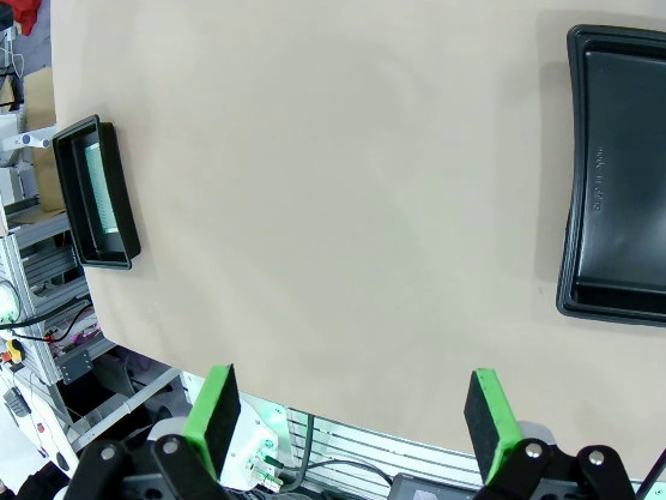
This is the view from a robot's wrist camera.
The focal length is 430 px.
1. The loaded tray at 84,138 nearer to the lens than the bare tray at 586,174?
no
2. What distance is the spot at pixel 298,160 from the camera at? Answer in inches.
approx. 14.0 inches
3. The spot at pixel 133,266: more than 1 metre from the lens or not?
no
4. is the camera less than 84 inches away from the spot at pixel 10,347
yes
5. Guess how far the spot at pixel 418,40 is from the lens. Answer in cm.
approx. 27.8 centimetres
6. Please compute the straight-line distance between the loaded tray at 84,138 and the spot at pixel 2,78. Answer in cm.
approx. 282.6 centimetres
